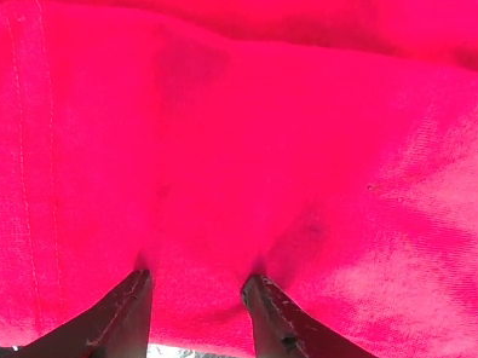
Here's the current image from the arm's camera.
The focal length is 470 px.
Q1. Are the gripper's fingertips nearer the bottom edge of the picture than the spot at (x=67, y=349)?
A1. no

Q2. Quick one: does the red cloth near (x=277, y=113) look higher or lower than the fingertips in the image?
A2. higher

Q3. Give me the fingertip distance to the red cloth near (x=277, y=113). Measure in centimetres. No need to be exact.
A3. about 6 centimetres

